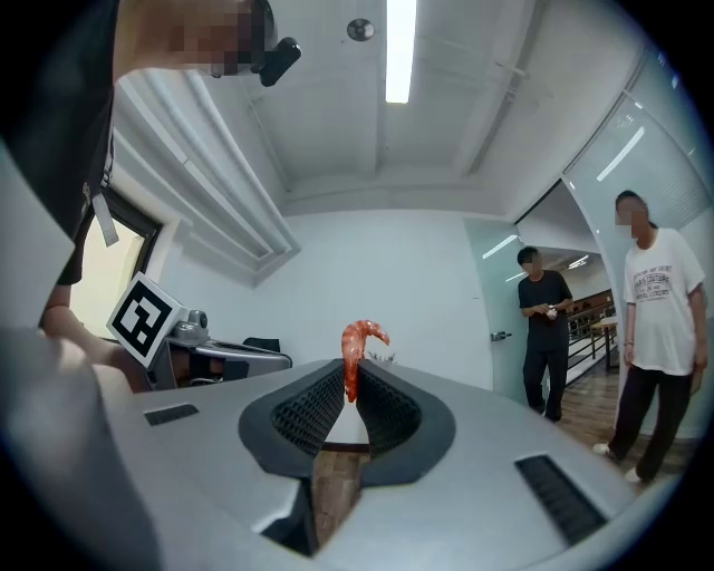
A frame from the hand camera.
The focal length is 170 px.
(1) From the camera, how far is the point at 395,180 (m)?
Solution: 2.133 m
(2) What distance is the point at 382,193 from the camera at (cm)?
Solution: 210.9 cm
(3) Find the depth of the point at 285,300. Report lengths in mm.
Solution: 1597 mm
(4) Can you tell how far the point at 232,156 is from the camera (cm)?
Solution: 71.5 cm
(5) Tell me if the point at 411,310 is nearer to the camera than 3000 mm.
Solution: yes
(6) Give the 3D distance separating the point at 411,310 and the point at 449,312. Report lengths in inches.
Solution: 14.8 in
